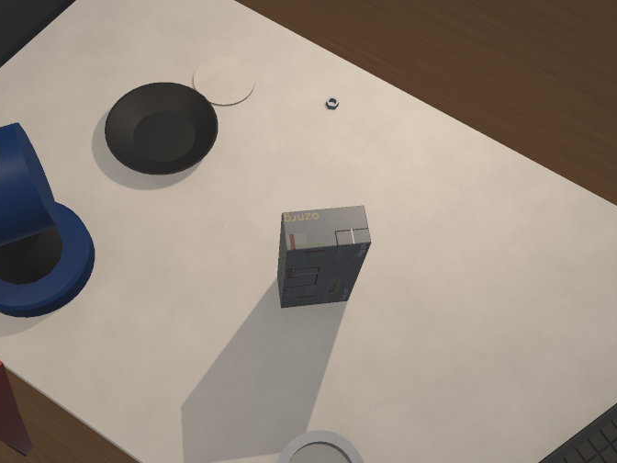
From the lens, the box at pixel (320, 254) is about 617 millimeters away.
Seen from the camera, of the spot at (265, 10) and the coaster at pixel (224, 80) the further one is the spot at (265, 10).
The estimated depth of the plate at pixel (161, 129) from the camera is 849 millimeters.
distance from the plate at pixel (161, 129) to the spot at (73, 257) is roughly 222 millimeters
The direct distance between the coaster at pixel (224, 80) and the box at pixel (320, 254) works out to 389 millimeters.
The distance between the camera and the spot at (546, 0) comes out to 2209 millimeters.
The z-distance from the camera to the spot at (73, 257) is 729 millimeters.
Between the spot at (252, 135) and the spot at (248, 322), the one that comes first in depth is the spot at (248, 322).
